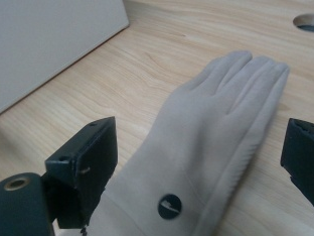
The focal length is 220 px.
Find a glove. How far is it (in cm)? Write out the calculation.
Location: (211, 132)
Endpoints: (149, 134), (238, 181)
Size in pixels = sqrt((238 - 149)**2 + (181 - 134)**2) = 101 px
Actual size ~ 7.7 cm
Distance from the camera = focal length * actual size / size in pixels = 220 * 7.7 / 101 = 16.8 cm
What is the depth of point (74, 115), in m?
0.24
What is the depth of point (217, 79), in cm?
19.3
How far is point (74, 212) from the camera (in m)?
0.07
